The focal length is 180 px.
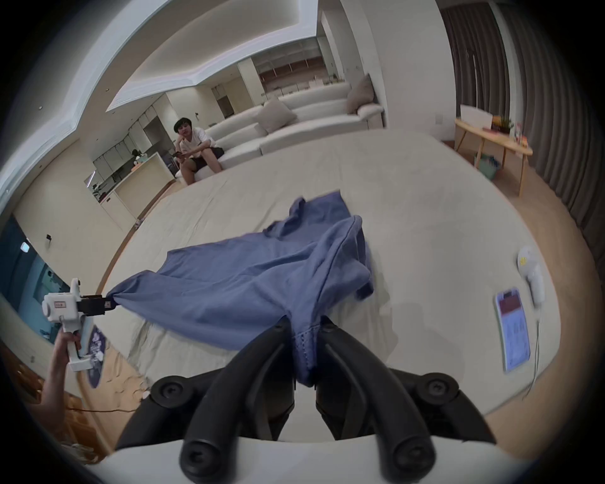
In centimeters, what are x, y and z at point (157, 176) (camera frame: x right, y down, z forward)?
(-357.3, -161.7, 330.8)

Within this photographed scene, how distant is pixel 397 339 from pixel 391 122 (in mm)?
1810

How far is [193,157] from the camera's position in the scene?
75.39 inches

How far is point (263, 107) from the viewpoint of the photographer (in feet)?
6.024

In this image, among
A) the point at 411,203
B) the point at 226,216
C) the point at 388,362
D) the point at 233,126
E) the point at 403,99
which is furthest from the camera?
the point at 233,126

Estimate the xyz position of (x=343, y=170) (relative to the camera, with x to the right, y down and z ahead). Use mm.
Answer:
(144, -247, 575)

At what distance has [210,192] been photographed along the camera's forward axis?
83.8 cm

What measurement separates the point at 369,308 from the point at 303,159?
671mm

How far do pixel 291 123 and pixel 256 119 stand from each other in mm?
476

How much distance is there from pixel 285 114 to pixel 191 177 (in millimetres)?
1440

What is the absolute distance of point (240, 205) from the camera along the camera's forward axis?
619 millimetres

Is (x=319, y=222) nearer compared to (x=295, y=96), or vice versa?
(x=319, y=222)

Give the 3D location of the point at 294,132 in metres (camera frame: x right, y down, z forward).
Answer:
(-0.075, -1.122, 1.618)

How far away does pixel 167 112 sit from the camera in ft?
9.993

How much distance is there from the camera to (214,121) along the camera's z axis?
189.14 inches

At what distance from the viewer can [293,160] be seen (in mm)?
766

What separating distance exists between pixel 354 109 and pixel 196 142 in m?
1.882

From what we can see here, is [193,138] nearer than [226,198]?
No

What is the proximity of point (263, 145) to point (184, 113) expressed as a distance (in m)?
4.177

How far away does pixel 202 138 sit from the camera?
5.676 ft

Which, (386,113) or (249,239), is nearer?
(249,239)

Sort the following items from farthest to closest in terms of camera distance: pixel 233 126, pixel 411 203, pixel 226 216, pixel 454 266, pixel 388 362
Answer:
pixel 233 126 > pixel 226 216 > pixel 411 203 > pixel 454 266 > pixel 388 362

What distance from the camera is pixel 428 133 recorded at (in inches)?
51.01
